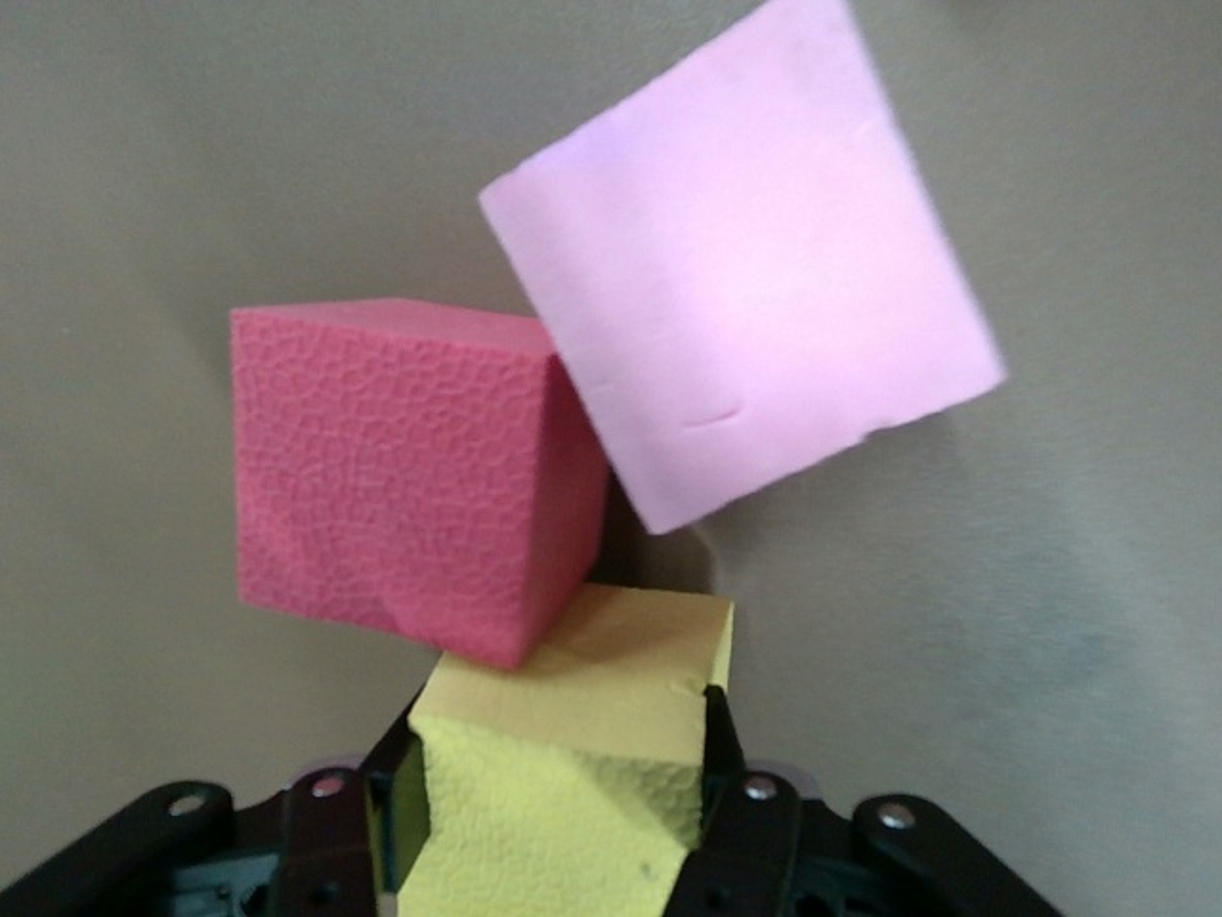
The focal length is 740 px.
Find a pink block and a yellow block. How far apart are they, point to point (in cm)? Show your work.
Pink block: pixel (422, 463), depth ≈ 13.1 cm
Yellow block: pixel (562, 763), depth ≈ 12.4 cm
Difference in the image plane ≈ 5.6 cm
Depth difference = 13.1 - 12.4 = 0.7 cm
Straight-line distance = sqrt(difference in the image plane^2 + depth difference^2) = sqrt(5.6^2 + 0.7^2) = 5.6 cm
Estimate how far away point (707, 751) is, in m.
0.131
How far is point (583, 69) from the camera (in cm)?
16.2
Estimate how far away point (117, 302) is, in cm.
20.4
